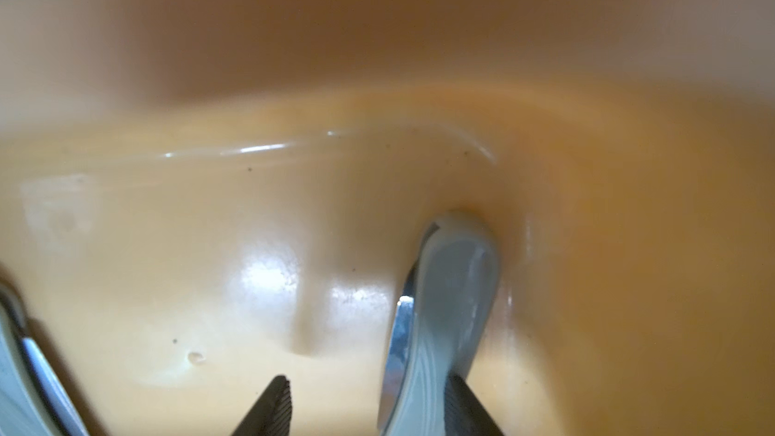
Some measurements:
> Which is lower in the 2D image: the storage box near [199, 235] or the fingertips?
the fingertips
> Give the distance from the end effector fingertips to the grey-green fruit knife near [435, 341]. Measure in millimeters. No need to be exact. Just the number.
28
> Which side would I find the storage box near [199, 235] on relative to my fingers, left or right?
left
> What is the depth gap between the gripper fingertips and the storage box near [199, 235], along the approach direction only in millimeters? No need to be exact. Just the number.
15
